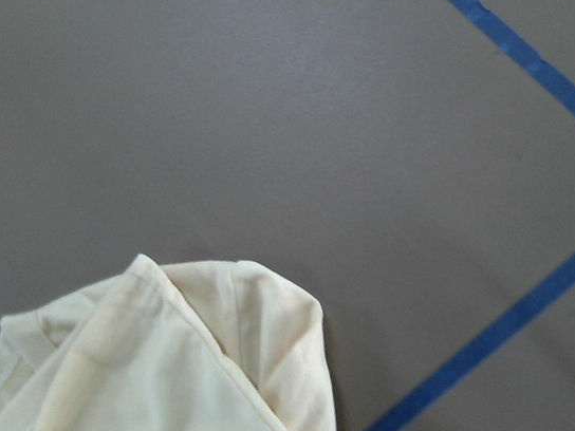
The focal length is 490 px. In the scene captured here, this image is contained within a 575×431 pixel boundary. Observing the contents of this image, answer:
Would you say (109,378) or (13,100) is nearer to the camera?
(109,378)

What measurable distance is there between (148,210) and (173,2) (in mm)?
117

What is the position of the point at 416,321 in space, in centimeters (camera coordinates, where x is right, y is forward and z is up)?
(5.9, 22.1, -4.9)

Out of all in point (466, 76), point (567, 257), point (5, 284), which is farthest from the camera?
point (5, 284)

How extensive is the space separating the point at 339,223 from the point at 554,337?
106 mm

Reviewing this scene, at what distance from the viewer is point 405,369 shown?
0.219 meters

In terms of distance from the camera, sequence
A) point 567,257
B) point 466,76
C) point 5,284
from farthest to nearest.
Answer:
point 5,284 > point 466,76 > point 567,257

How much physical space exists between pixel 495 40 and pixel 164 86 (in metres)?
0.171

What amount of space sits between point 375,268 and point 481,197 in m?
0.059

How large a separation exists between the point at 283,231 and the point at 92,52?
154 millimetres

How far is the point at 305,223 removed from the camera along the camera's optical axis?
24.0 cm

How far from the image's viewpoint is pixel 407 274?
225 mm

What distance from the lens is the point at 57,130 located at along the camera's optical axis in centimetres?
28.0

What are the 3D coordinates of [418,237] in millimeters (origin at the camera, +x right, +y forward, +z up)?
(61, 226, -10)

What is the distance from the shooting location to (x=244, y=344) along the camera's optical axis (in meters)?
0.237

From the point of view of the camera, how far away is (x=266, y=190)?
9.72 inches

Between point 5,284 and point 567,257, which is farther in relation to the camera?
point 5,284

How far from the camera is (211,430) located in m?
0.220

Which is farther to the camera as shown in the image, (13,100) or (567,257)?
(13,100)

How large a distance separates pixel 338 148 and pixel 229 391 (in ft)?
0.410

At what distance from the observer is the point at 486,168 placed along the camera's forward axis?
0.732 ft

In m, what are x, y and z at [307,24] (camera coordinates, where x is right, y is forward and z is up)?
(0.010, 0.254, 0.099)

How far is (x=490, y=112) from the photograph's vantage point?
0.741 ft
